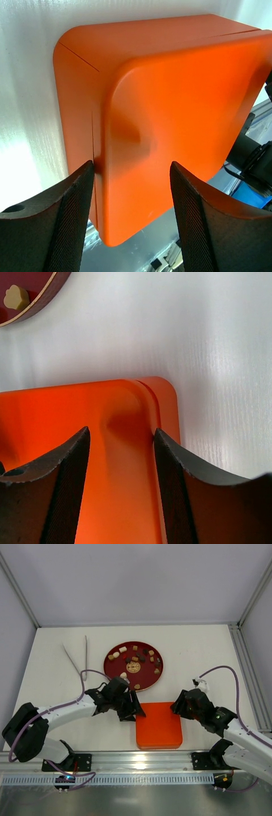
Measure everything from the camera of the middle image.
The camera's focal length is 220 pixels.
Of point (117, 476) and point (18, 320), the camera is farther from point (18, 320).
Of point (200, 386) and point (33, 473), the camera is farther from point (200, 386).
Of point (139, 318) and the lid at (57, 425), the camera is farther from point (139, 318).
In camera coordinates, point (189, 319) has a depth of 0.191 meters.
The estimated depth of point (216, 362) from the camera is 0.188 meters.
